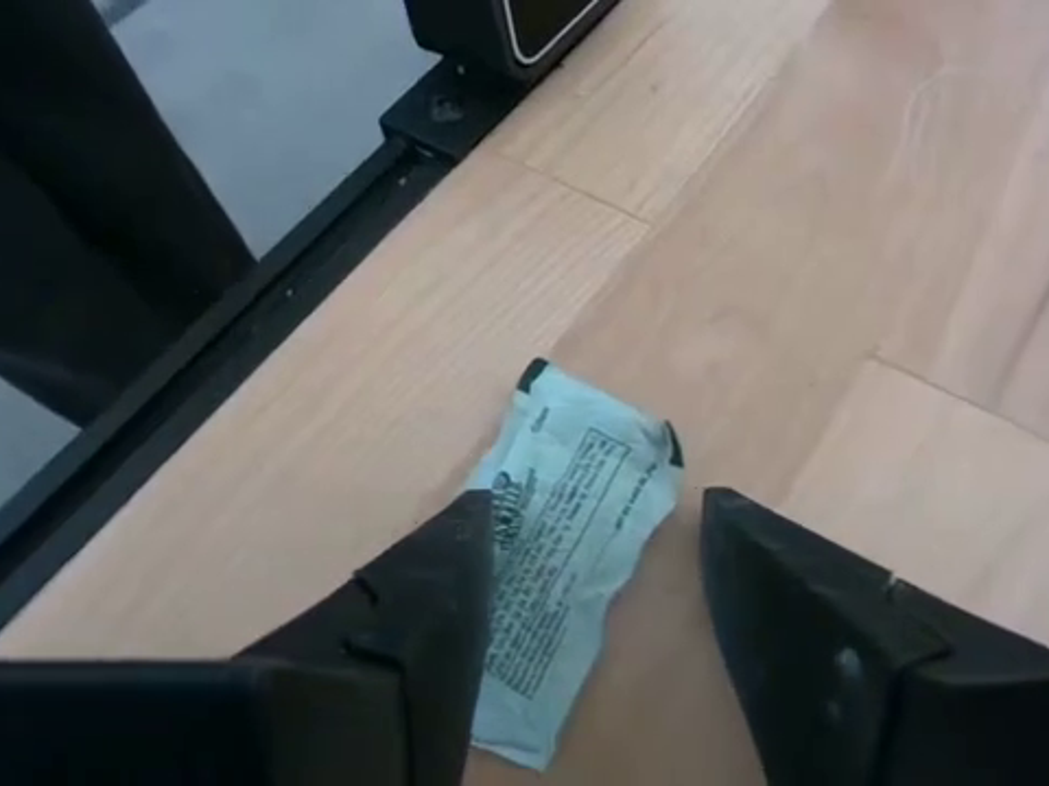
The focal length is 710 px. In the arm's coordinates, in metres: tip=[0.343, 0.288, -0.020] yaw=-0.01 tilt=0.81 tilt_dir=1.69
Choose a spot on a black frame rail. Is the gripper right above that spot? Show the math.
Black frame rail: pixel (239, 328)
Going straight down, the gripper lands at: (594, 516)
Gap right in the picture: about -0.058 m
Gap up in the picture: about 0.030 m
Picture right, in the arm's axes = (cos(yaw), sin(yaw)) = (cos(-0.01), sin(-0.01)) = (1.000, -0.010)
Picture up, in the arm's axes = (-sin(yaw), cos(yaw)) = (0.010, 1.000)
Move = gap right * picture right + gap up * picture up = -0.058 * (1.000, -0.010) + 0.030 * (0.010, 1.000) = (-0.058, 0.031) m
Target = tip + move = (0.343, 0.288) + (-0.058, 0.031) = (0.285, 0.319) m
Length of the move = sqrt((-0.058)^2 + 0.031^2) = 0.066 m
Lined up (within 0.02 m)? 0.066 >= 0.02, so no
